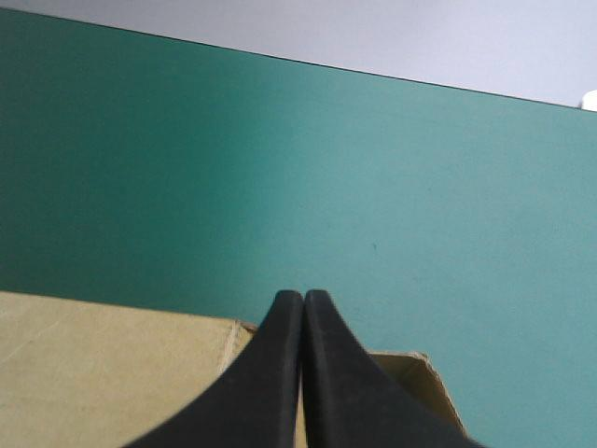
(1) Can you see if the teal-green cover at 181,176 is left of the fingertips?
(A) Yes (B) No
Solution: (A)
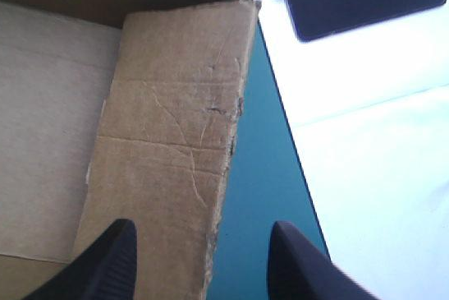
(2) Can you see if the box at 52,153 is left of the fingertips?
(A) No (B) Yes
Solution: (B)
